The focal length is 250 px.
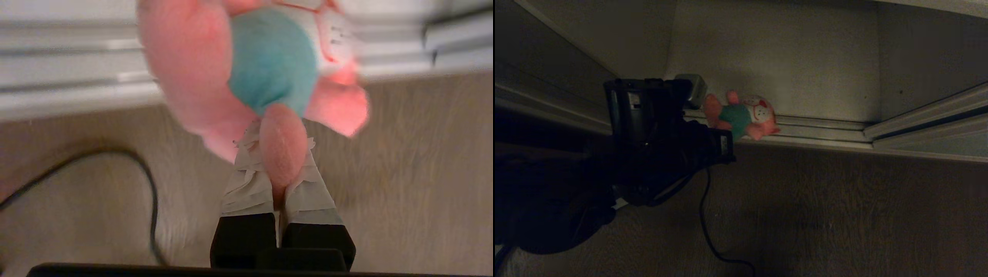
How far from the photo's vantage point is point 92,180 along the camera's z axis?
0.420 metres

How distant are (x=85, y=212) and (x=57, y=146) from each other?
0.392ft

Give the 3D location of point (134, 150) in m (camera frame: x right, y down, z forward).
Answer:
(-0.196, 0.016, 0.438)

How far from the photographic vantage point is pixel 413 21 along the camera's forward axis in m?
0.514

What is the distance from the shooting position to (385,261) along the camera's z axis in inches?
26.96

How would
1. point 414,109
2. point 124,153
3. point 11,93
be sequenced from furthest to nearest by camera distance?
point 414,109
point 124,153
point 11,93

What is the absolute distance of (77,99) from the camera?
0.344 metres

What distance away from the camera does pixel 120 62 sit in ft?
1.156

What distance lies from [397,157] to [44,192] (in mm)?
776

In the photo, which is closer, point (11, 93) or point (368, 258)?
point (11, 93)

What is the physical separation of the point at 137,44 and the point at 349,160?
0.515 metres

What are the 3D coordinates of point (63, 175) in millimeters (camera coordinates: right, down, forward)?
(-300, 55, 405)

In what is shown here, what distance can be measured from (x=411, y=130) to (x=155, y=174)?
0.653m

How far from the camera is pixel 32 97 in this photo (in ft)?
1.067

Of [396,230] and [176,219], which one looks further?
[396,230]

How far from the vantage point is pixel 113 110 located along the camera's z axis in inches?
16.53

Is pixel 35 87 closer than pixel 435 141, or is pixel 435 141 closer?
pixel 35 87

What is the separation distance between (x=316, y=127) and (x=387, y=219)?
1.123 feet

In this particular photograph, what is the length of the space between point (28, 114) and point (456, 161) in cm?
103.3

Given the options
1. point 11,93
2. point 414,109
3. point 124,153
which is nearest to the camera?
point 11,93

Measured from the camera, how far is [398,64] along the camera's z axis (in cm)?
52.7

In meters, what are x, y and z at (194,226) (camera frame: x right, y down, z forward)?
(-0.102, 0.167, 0.490)

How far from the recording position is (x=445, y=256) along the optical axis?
764 millimetres
